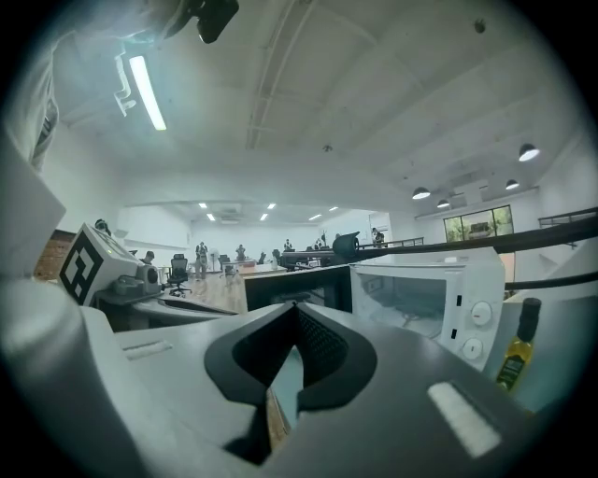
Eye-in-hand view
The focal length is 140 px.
How far from the camera would you say the plate at (x=412, y=316) is (inches)?
14.2
What depth does the camera see the surface at (x=318, y=316) at (inches)?
3.2
Kindly provide the distance between the plate at (x=412, y=316) and the surface at (x=213, y=134). [inches]
128.8
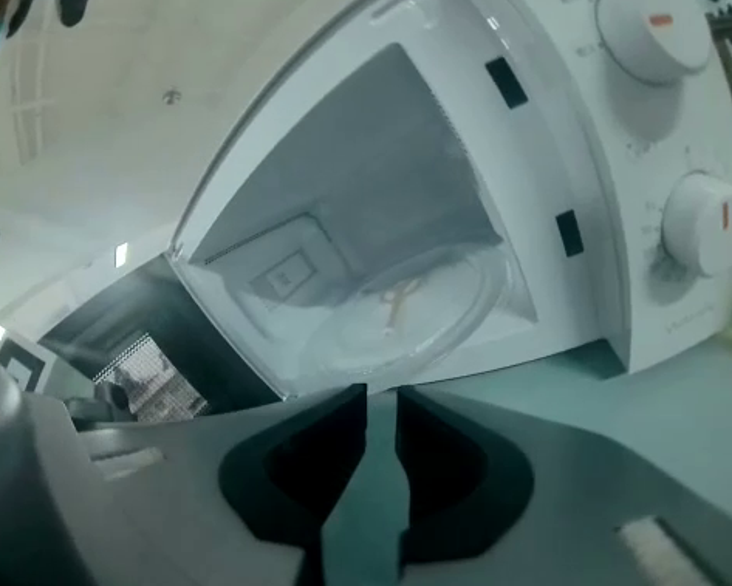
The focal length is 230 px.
How far from the camera would you say the turntable plate at (x=410, y=299) is (inches)?
10.3
What depth does the camera see the surface at (x=181, y=223) at (inches)?
7.5
Kindly provide the distance between the turntable plate at (x=410, y=299) and the surface at (x=356, y=226). [inches]
8.8
